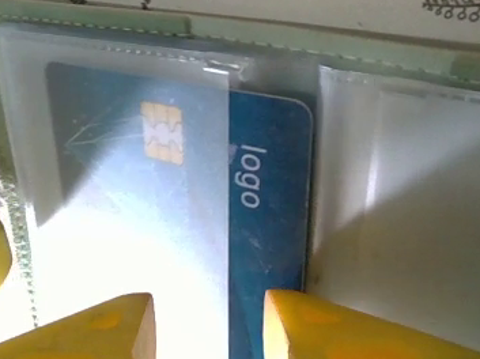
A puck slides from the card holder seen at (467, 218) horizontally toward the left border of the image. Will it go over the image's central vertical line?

yes

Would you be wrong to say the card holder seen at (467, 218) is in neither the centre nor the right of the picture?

yes

